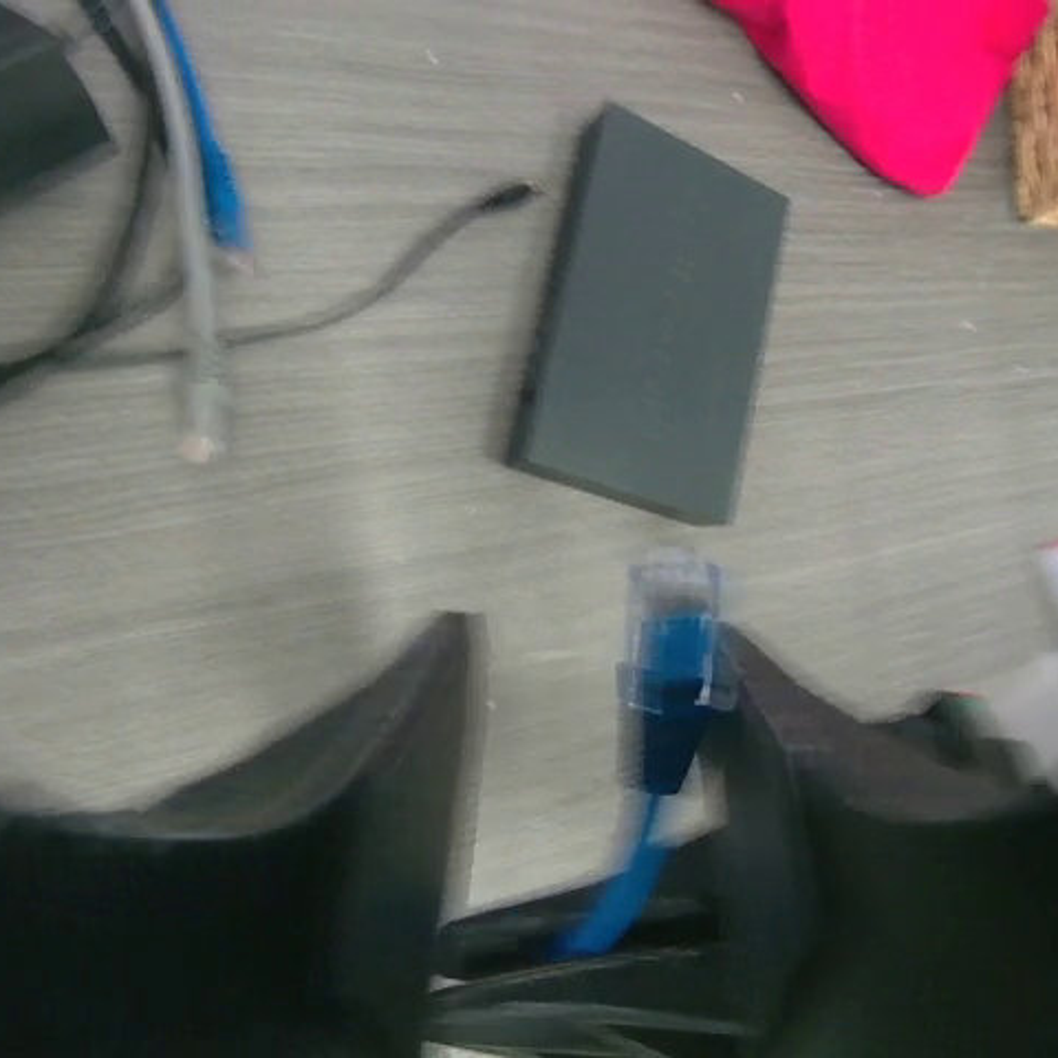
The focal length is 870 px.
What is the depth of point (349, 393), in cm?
32.9
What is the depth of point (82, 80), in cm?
29.2
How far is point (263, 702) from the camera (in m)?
0.310
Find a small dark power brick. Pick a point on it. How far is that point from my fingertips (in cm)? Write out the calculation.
Where the fingertips would meet: at (588, 640), depth ≈ 14.9 cm
Small dark power brick: at (646, 351), depth ≈ 36.3 cm
Ahead = object depth - fingertip depth = 36.3 - 14.9 = 21.4 cm
Right of the fingertips ≈ 2.0 cm
Down from the fingertips ≈ -9.5 cm
Total distance = √(ahead² + right² + down²) = √(21.4² + 2.0² + (-9.5)²) = 23.5 cm
